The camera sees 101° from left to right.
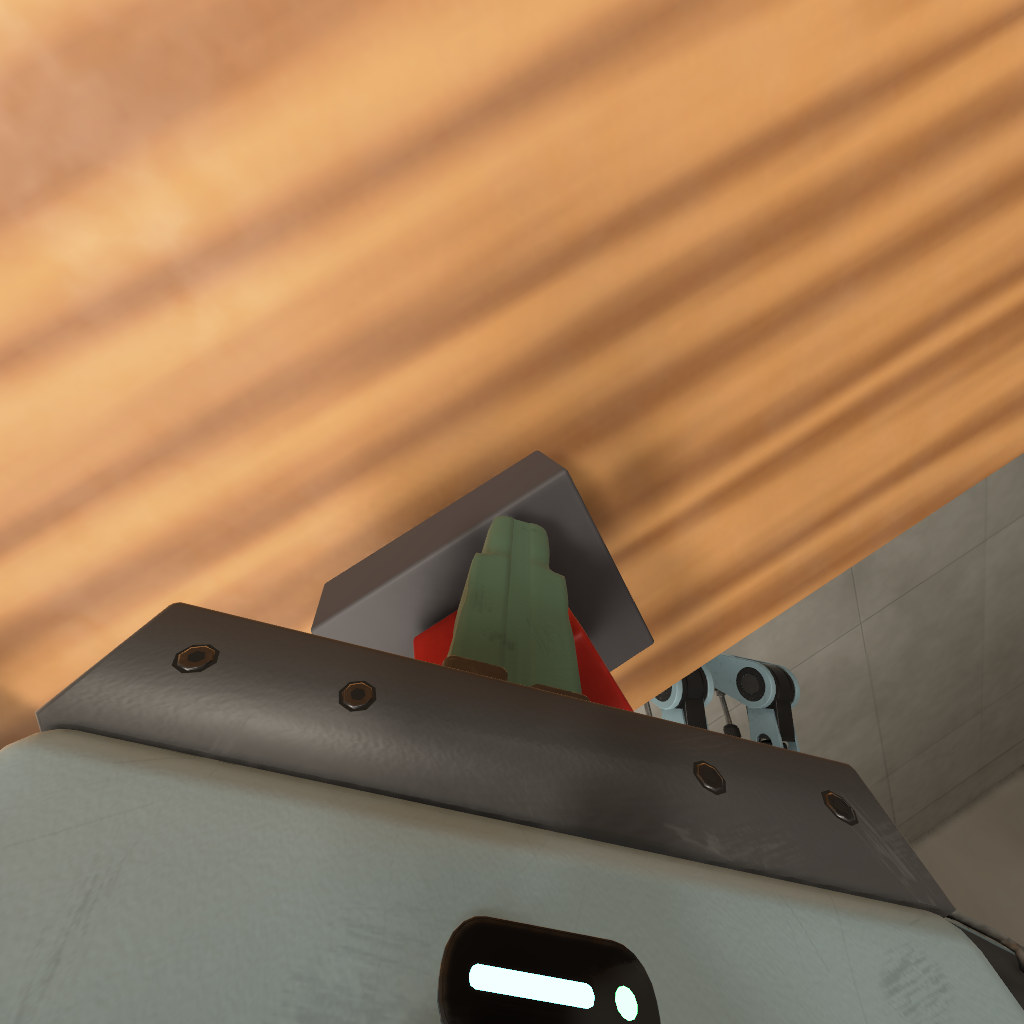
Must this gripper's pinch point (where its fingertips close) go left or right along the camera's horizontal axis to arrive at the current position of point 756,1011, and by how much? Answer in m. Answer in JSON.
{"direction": "right", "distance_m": 0.021}

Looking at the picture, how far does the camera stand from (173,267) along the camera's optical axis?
0.569 ft

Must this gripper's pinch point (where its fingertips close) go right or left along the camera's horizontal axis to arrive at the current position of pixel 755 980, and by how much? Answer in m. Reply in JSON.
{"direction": "right", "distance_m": 0.022}

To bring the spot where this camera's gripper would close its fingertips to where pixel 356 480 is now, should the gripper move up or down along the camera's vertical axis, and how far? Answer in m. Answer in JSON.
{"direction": "up", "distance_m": 0.028}

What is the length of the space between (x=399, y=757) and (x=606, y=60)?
0.275 meters

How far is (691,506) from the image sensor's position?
0.938 ft

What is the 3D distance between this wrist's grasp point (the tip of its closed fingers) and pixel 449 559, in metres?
0.030

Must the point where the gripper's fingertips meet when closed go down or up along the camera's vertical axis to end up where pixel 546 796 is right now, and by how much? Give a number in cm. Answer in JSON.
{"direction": "down", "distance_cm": 2.3}

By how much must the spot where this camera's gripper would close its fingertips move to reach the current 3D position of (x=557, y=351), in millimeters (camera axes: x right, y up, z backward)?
(24, 99, -74)

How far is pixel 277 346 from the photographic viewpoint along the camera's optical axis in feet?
0.631

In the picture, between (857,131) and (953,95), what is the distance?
6.5cm

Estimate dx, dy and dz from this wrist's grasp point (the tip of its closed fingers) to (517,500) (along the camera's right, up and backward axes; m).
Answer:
(0.001, 0.016, -0.013)

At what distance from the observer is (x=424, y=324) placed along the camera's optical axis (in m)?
0.205

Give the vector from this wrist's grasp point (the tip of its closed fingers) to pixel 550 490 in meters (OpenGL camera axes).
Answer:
(0.015, 0.020, -0.015)

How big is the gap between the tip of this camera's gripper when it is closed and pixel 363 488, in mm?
111

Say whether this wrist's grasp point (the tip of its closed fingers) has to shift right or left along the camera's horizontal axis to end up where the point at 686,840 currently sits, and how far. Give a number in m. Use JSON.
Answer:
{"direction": "right", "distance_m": 0.020}

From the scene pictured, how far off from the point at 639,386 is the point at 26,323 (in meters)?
0.282

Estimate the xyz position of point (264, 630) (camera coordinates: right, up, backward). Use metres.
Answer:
(-0.036, -0.017, -0.060)

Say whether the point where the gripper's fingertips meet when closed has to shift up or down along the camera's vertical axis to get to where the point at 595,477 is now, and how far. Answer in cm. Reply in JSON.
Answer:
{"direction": "up", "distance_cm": 3.3}

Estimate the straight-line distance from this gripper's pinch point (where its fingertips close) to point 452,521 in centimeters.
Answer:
3.8
